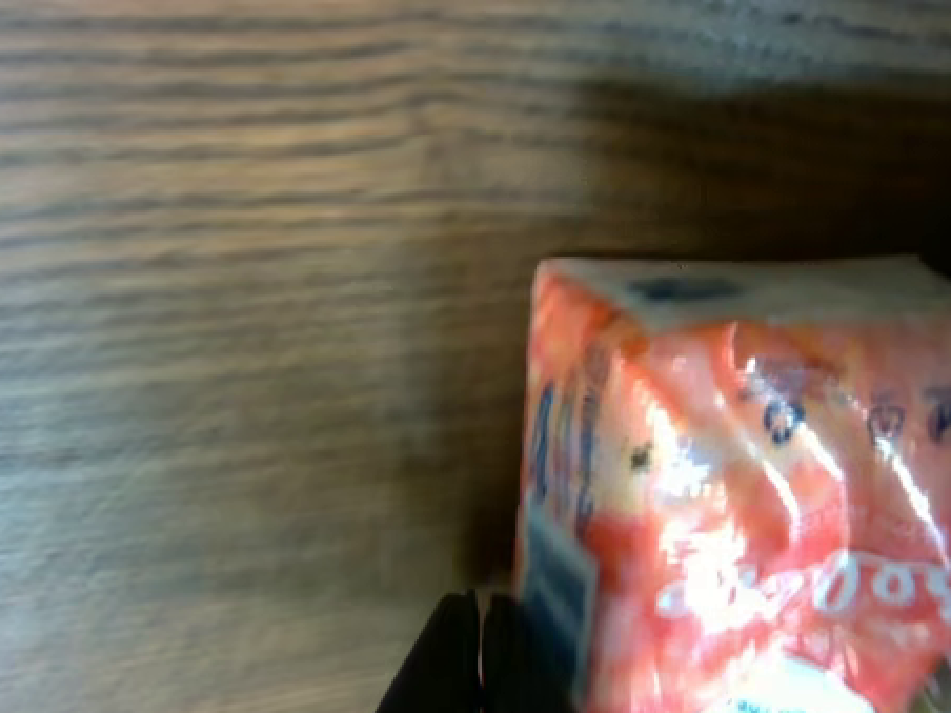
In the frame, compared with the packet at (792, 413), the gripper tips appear lower.
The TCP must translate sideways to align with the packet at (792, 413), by 1.2 inches right.
